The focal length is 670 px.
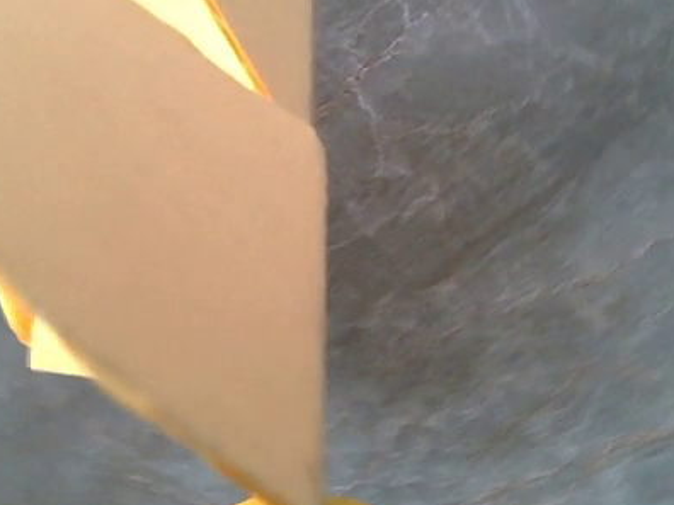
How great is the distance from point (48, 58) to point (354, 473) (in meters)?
0.23

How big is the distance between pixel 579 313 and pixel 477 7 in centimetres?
12.2

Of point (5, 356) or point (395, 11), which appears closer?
point (395, 11)

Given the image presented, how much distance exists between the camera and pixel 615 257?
0.748ft

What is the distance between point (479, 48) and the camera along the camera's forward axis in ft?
0.85

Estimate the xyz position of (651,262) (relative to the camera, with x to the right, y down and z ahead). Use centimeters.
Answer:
(10.3, 0.4, 22.3)

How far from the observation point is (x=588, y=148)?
9.30 inches

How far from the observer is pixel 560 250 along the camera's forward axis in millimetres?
236

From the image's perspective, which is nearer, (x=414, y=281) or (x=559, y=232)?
(x=559, y=232)

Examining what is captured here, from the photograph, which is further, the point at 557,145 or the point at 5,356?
the point at 5,356

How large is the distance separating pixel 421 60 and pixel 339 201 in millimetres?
65

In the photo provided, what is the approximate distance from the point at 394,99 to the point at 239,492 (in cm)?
17.8

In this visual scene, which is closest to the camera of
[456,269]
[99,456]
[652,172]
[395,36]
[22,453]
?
[652,172]

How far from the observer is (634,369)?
0.22 metres

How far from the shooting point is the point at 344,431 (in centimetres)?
26.4

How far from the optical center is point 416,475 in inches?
9.80

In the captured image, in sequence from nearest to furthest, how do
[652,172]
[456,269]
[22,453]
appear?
[652,172] < [456,269] < [22,453]

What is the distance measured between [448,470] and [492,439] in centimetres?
2.1

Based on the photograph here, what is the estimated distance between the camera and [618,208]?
0.23m

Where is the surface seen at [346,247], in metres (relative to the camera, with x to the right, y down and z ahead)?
(0.004, -0.002, 0.274)

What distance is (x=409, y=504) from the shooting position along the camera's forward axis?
0.25 metres

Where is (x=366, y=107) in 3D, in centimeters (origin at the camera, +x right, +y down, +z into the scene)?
(1.2, -5.9, 27.7)
